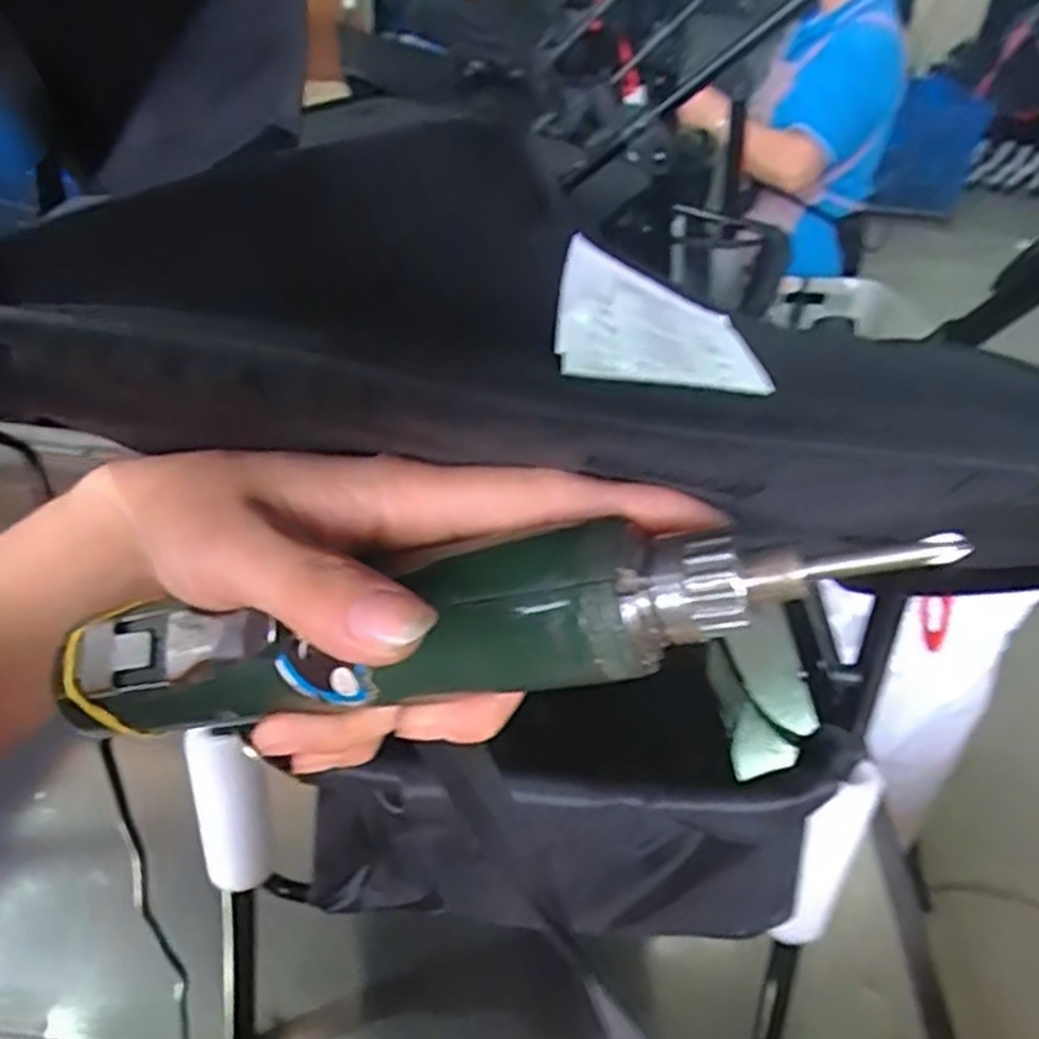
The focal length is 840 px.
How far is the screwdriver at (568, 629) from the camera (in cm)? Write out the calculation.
Edge pixels: (57, 703), (966, 537)
True size across the line of sight ≈ 23.4 cm
Size in the image = √((966 - 57)² + (703 - 537)²) = 924 px
Distance = focal length × true size / size in the image = 840 × 23.4 / 924 = 21.3 cm
